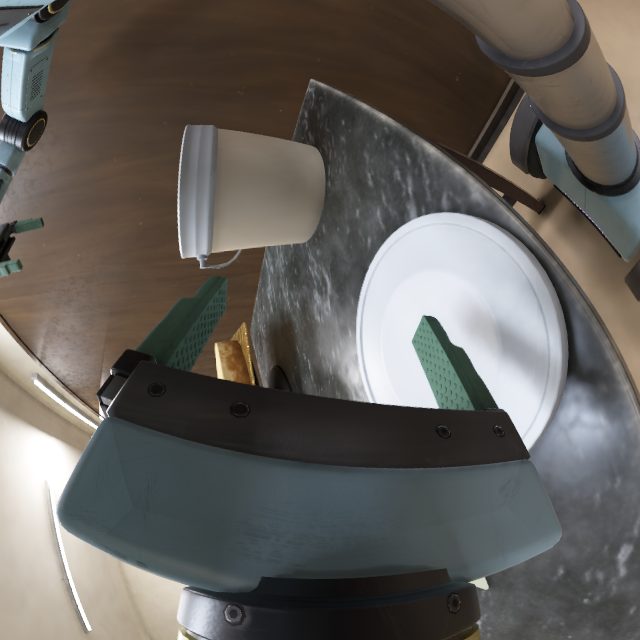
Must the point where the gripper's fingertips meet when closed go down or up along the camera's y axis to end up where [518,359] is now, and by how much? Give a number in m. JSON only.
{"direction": "down", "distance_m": 0.027}

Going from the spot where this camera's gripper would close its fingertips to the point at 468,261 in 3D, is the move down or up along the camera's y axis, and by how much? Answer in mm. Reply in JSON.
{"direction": "up", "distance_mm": 32}

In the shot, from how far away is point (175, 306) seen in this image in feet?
0.353

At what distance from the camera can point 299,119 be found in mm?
392

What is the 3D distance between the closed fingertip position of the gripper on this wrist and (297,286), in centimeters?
31.7

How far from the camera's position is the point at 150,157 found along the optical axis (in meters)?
0.581

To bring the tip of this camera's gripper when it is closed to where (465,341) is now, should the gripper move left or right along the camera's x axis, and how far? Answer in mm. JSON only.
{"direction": "right", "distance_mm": 92}

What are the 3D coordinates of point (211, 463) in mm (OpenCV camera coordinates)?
(-20, 27, 44)

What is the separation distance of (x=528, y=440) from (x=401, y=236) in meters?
0.172

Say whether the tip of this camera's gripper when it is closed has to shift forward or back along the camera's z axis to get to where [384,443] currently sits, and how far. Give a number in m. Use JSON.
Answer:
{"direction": "back", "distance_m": 0.096}

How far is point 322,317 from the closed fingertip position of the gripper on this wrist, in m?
0.232

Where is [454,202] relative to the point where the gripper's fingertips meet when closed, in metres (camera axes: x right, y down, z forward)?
(0.092, -0.078, 0.015)

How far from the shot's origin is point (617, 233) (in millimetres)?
335

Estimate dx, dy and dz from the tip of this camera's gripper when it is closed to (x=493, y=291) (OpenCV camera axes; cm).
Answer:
(9.9, -1.2, -1.2)

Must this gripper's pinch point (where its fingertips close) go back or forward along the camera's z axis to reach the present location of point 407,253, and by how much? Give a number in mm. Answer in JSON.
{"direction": "forward", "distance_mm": 54}

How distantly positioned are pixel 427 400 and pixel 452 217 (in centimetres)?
13.5

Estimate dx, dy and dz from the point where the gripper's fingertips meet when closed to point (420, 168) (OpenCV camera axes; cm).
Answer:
(7.8, -11.7, 3.7)

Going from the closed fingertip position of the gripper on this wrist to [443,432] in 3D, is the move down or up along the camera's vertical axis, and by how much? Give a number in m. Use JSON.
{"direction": "down", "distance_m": 0.033}

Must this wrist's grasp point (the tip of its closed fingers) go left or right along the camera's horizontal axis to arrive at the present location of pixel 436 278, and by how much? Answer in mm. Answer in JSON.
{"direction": "right", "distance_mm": 79}

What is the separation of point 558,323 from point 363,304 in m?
0.183
